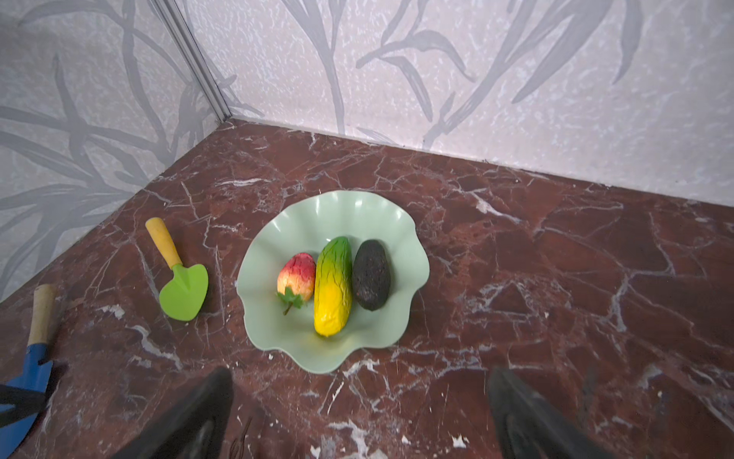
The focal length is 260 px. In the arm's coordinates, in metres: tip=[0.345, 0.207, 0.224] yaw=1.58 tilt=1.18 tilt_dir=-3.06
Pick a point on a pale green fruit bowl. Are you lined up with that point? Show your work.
Pale green fruit bowl: at (317, 222)
Spot straight below the gripper: (389, 435)
Gap right in the picture ≈ -0.084 m
Gap up in the picture ≈ 0.239 m
Picture right, in the arm's axes = (cos(yaw), sin(yaw)) = (cos(1.58), sin(1.58)) = (-0.009, 1.000)
Picture up, in the arm's axes = (-sin(yaw), cos(yaw)) = (-1.000, -0.009)
Move = gap right × picture right + gap up × picture up = -0.084 × (-0.009, 1.000) + 0.239 × (-1.000, -0.009) = (-0.238, -0.086) m
Goal = tip + move = (0.345, 0.207) + (-0.238, -0.086) = (0.107, 0.121) m
Length of the move = √((-0.238)² + (-0.086)²) = 0.253 m
Lined up (within 0.02 m)? 0.253 ≥ 0.02, so no
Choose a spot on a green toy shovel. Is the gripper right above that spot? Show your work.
Green toy shovel: at (184, 286)
Spot straight below the gripper: (389, 435)
Gap right in the picture ≈ -0.293 m
Gap up in the picture ≈ 0.175 m
Picture right, in the arm's axes = (cos(yaw), sin(yaw)) = (cos(1.58), sin(1.58)) = (-0.009, 1.000)
Picture up, in the arm's axes = (-sin(yaw), cos(yaw)) = (-1.000, -0.009)
Move = gap right × picture right + gap up × picture up = -0.293 × (-0.009, 1.000) + 0.175 × (-1.000, -0.009) = (-0.172, -0.295) m
Goal = tip + move = (0.345, 0.207) + (-0.172, -0.295) = (0.173, -0.088) m
Length of the move = √((-0.172)² + (-0.295)²) = 0.341 m
Lined up (within 0.02 m)? 0.341 ≥ 0.02, so no
